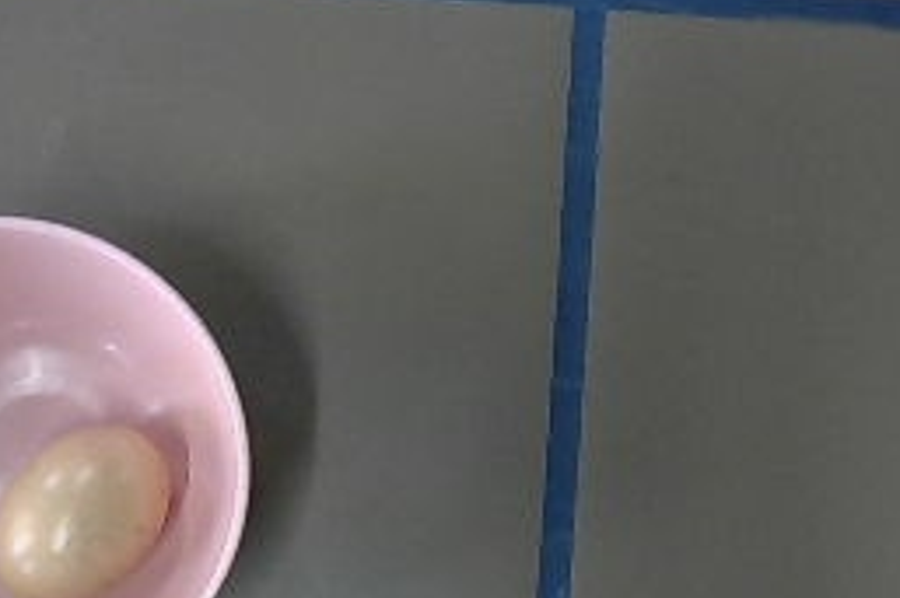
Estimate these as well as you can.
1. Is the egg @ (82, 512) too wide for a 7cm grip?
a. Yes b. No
b
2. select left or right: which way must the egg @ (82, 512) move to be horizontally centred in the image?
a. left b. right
b
